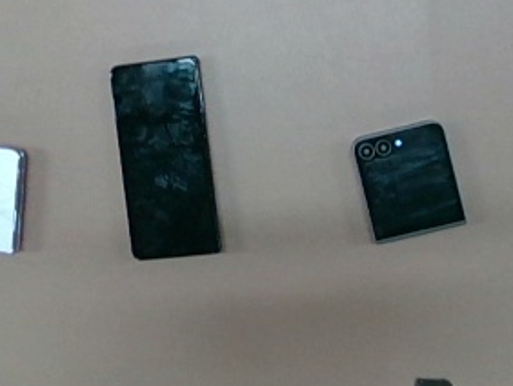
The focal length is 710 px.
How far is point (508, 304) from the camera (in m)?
0.557
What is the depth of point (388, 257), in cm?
56.1
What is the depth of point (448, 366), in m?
0.565
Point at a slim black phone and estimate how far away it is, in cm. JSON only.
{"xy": [166, 166], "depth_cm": 56.1}
